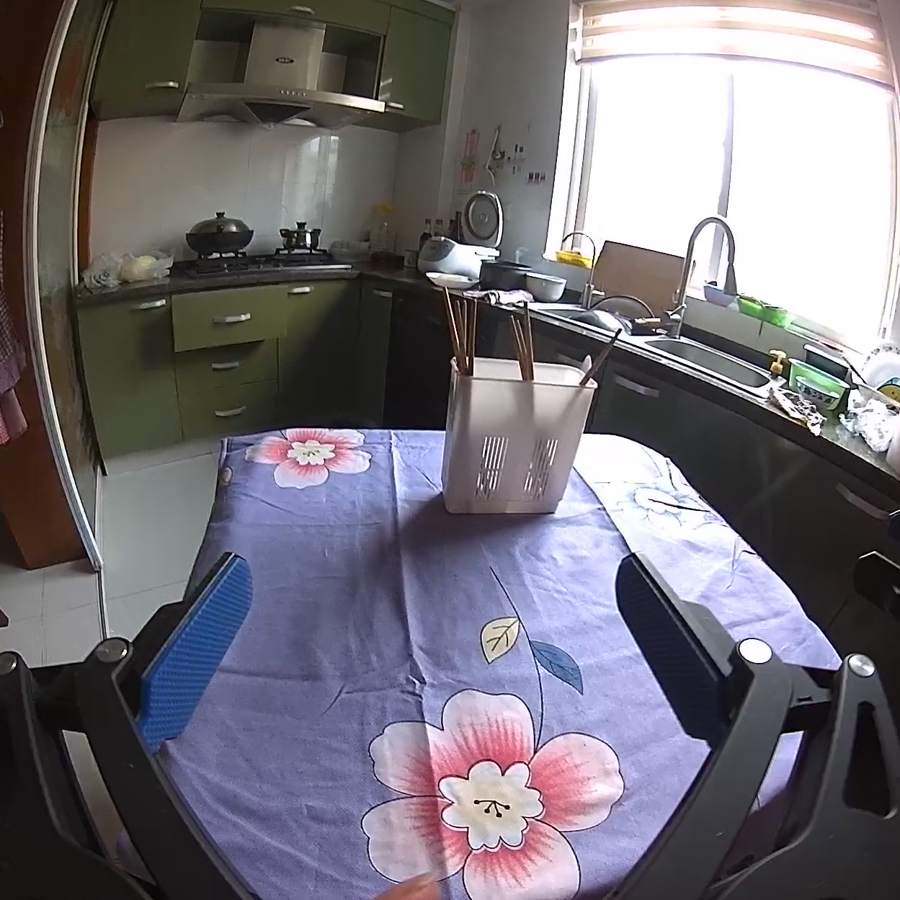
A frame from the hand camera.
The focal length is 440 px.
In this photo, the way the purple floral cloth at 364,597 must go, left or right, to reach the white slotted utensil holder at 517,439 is right.
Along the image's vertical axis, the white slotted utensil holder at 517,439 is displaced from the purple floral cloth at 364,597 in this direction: up.
